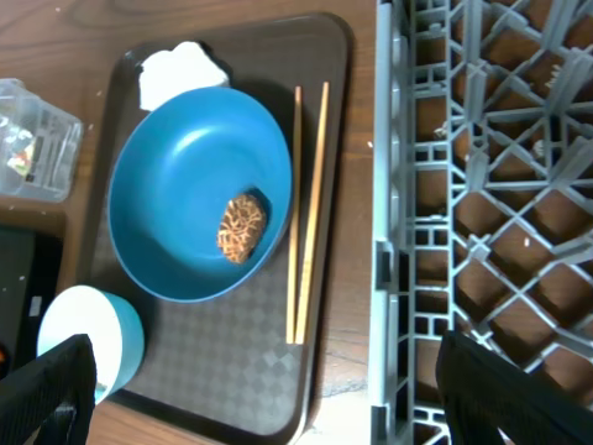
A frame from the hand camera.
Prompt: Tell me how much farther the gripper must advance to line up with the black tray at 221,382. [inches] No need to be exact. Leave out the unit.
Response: 8

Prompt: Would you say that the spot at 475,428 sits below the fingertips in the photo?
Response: yes

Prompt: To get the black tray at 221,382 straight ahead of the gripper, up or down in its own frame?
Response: down

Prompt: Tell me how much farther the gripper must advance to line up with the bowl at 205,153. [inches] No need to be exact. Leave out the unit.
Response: 14

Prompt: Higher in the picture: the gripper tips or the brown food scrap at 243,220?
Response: the brown food scrap at 243,220

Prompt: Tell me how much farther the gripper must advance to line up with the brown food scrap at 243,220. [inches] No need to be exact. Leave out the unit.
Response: 10

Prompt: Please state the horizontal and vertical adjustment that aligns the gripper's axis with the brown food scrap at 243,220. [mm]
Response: left 25; down 82

